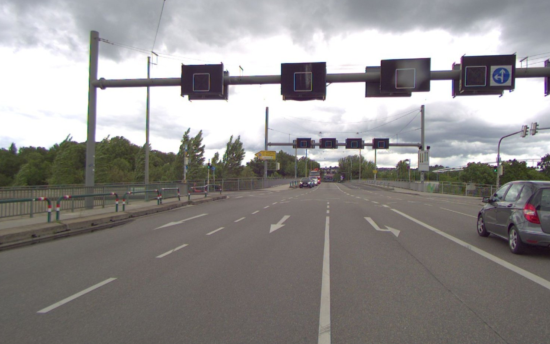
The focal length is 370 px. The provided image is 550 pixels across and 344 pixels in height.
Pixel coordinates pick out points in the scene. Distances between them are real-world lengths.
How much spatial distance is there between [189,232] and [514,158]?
44230mm

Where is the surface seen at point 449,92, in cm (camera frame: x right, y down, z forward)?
(693, -304, 1469)

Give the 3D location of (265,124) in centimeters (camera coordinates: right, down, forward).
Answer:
(-129, -598, 4786)

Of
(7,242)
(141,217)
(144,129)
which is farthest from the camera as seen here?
(144,129)

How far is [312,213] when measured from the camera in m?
15.3

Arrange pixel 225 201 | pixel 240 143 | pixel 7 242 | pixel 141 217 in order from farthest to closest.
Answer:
pixel 240 143 > pixel 225 201 > pixel 141 217 > pixel 7 242

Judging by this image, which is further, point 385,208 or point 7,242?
point 385,208

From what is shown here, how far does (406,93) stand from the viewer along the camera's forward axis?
14.9 meters

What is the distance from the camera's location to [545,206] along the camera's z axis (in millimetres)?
7292

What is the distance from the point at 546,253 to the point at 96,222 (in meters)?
12.1

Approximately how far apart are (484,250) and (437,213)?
915cm

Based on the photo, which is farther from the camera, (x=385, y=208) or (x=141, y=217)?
(x=385, y=208)

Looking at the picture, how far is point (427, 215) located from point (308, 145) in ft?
105

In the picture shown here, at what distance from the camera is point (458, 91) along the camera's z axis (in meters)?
14.5

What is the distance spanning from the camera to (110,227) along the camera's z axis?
11009mm

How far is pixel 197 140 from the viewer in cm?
4324

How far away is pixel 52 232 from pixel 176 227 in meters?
3.30

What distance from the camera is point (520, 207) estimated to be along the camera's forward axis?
785 centimetres

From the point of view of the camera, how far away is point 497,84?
1358 centimetres

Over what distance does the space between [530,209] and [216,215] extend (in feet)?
34.5

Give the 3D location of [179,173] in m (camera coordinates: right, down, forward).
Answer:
(-12.69, 0.17, 48.23)

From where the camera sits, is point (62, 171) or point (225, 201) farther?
point (62, 171)

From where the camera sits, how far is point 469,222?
13.5 meters
